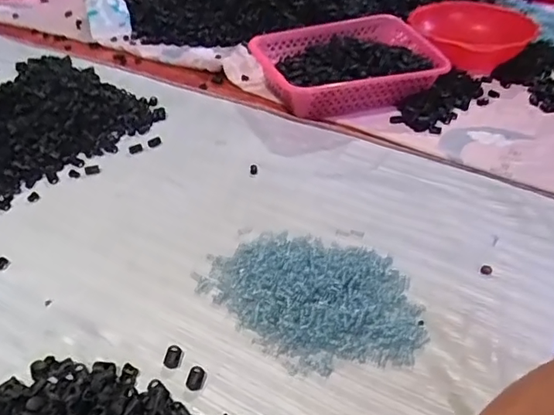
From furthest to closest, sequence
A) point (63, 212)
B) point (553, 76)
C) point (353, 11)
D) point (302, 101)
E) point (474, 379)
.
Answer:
point (353, 11)
point (553, 76)
point (302, 101)
point (63, 212)
point (474, 379)

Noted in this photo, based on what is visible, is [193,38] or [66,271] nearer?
[66,271]

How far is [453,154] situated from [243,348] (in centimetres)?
48.3

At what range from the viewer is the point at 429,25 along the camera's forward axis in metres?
1.141

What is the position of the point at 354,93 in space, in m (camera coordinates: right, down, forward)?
(0.129, -0.189, 0.851)

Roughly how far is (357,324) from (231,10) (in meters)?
0.856

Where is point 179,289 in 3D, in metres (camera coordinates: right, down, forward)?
(-0.106, 0.089, 0.554)

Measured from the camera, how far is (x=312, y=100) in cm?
81.7

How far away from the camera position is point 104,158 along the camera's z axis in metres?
0.746

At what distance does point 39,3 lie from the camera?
123.0 centimetres

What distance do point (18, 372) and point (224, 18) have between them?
2.940ft

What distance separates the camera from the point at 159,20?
3.578 feet

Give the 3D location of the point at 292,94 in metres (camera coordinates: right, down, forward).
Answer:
(0.025, -0.176, 0.802)

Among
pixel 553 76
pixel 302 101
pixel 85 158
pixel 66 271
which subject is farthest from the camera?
pixel 553 76

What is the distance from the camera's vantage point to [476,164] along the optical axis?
30.26 inches

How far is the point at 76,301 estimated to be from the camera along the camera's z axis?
53.6 cm

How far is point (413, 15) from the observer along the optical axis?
3.919ft

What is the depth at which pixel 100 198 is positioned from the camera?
0.685 m

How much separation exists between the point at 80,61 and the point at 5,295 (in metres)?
0.596

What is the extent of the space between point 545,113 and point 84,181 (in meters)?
0.796

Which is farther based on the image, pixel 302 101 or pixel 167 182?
pixel 302 101

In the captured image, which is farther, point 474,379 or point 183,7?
point 183,7
